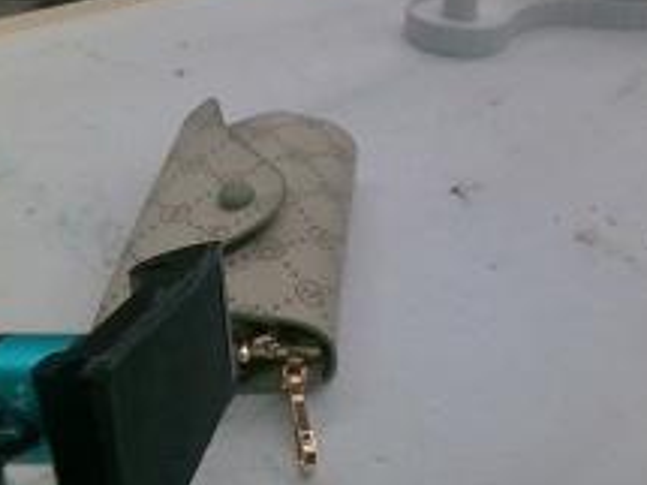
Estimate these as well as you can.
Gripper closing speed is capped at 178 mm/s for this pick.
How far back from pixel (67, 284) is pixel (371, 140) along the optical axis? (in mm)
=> Something like 64 mm.
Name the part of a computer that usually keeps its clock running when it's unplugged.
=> The CMOS battery
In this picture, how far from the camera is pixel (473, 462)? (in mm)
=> I'd estimate 157 mm.
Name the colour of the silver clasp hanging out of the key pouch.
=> The clasp hanging out of the pouch is gold, not silver.
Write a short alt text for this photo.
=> Gripper beside a patterned key pouch
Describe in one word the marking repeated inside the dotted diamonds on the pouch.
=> Circles
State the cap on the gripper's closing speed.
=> The gripper's closing speed is capped at 178 mm/s.
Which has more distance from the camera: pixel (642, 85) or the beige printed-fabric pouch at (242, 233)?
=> I'd go with pixel (642, 85).
